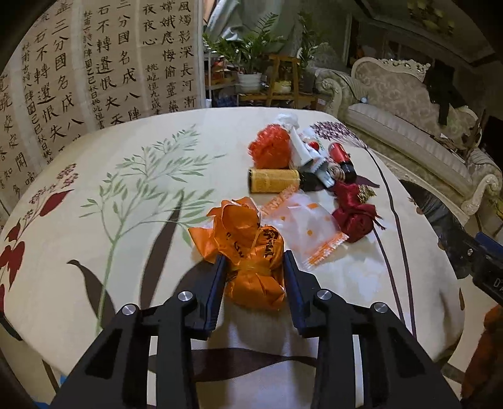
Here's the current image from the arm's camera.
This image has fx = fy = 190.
farther target (the gold can at (x=262, y=181), the orange wrapper): the gold can
the gold can at (x=262, y=181) width across: 0.024 m
the gold can at (x=262, y=181) size along longest axis: 0.052 m
